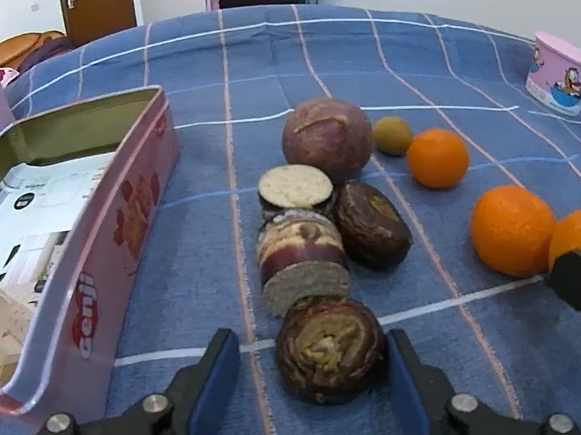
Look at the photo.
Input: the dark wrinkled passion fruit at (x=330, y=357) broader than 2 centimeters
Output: Yep
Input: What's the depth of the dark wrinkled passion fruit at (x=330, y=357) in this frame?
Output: 0.10 meters
